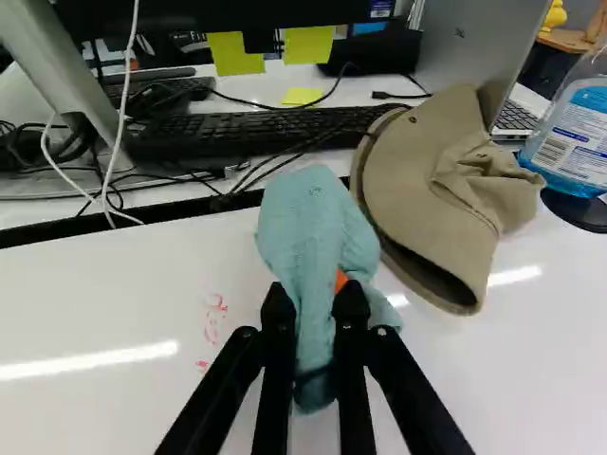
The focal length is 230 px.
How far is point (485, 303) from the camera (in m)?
0.20
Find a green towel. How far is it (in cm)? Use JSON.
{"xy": [315, 232], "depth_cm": 12.7}
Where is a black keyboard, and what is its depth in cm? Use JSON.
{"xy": [177, 136], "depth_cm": 30.7}
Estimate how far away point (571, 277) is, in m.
0.21
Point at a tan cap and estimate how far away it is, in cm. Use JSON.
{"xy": [439, 191], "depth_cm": 24.9}
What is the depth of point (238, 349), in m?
0.12
